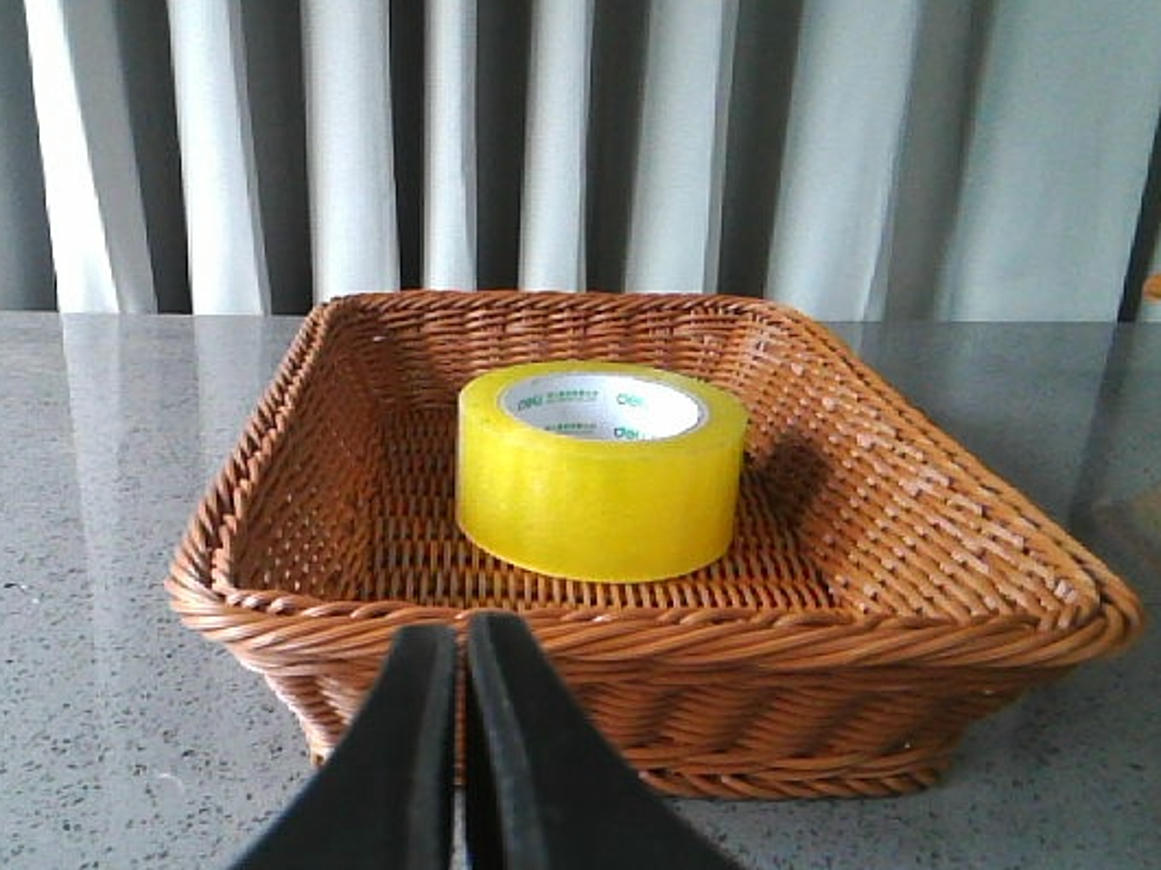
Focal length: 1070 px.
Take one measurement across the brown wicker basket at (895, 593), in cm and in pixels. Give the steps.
Actual span ~ 24.3 cm
Edges: (208, 495), (1124, 587)
Span in pixels = sqrt((1124 - 208)**2 + (587 - 495)**2) = 921 px
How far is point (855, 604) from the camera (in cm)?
37.3
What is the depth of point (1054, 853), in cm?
28.2
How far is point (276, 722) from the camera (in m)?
0.325
